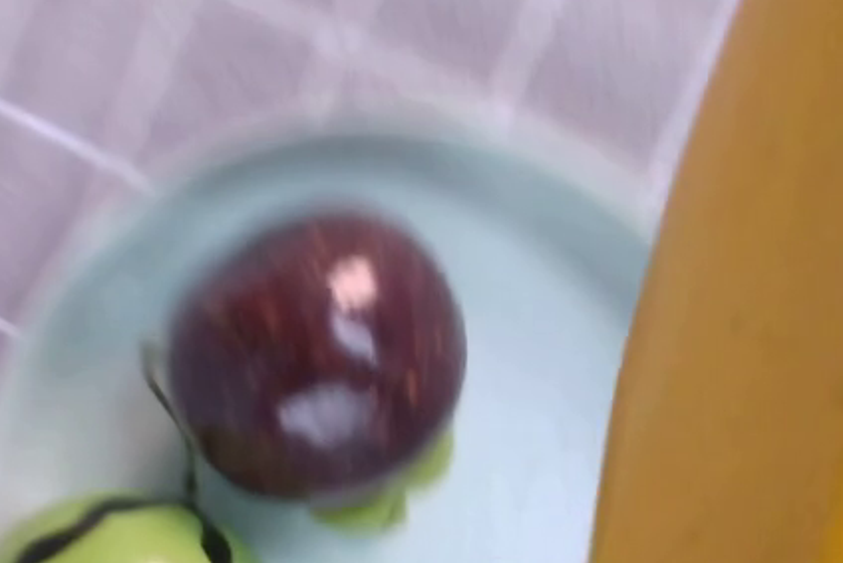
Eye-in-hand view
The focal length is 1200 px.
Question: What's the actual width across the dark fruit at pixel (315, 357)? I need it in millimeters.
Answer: 64 millimeters

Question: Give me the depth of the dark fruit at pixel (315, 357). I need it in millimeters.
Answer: 244 millimeters

